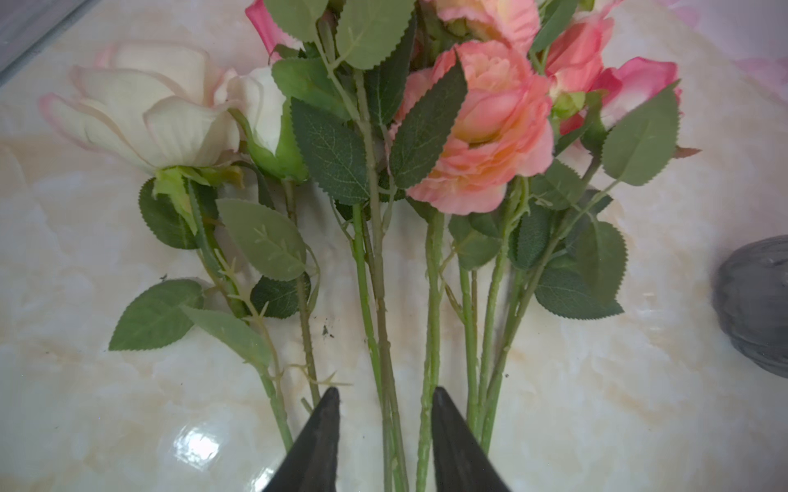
If a rail moved the gripper sideways until it reached the white rose at pixel x=146, y=113, would it carry the gripper right or left in the camera image?
(a) right
(b) left
Answer: b
If the white rose at pixel x=146, y=113 is struck on the side facing away from the pink rose at pixel x=499, y=144, which way does it get knocked from the camera's view, left or right?
(a) right
(b) left
Answer: a
